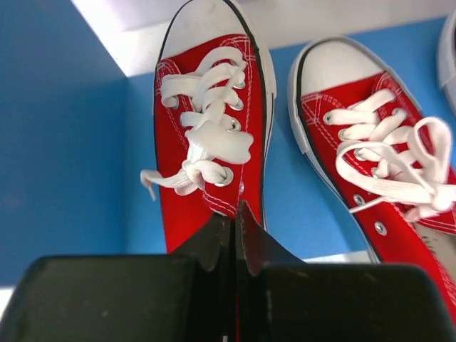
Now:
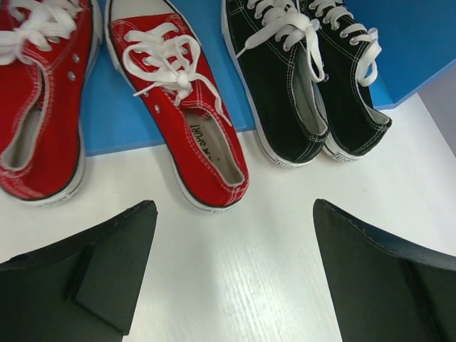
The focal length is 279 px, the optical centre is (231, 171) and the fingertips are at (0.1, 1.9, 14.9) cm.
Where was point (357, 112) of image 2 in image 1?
out of view
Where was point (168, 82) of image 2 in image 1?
[413, 201]
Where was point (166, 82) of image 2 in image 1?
[408, 200]
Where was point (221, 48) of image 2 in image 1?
[438, 105]
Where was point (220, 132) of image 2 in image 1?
out of view
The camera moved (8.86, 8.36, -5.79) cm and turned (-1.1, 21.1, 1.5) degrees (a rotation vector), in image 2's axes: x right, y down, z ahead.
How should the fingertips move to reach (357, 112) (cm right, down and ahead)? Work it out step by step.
Same point in image 1: out of view, so can't triangulate
Depth ≈ 27.1 cm
Right of the camera = (x − centre x) × depth / focal length = (357 − 231) × 27.1 / 279 = 12.2 cm
Down from the camera = (y − centre y) × depth / focal length = (112 − 171) × 27.1 / 279 = -5.7 cm
Offset = (right, down, depth) − fingertips = (12.2, -5.7, 27.1) − (0.1, 1.9, 14.9) = (12.1, -7.6, 12.2) cm
Between the fingers? no
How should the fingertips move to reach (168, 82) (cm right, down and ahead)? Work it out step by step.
Same point in image 1: (413, 201)
Lens distortion: small
Corrected for the turn = (413, 201) rotated by (1.1, -21.1, -1.5) degrees = (291, 189)
Shift in x = 291 − 168 = 123 px
Pixels from centre = 291 − 231 = 60 px
Depth = (focal length × move right − pixels from centre × move ahead) / shift = (279 × 8.86 − 60 × (-5.79)) / 123 = (2471.94 − (-347.4)) / 123 = 2819.34 / 123 = 22.9 cm
Right of the camera = (x − centre x) × depth / focal length = (168 − 231) × 22.9 / 279 = -5.2 cm
Down from the camera = (y − centre y) × depth / focal length = (82 − 171) × 22.9 / 279 = -7.3 cm
Offset = (right, down, depth) − fingertips = (-5.2, -7.3, 22.9) − (0.1, 1.9, 14.9) = (-5.3, -9.2, 8.0) cm
Between the fingers? no
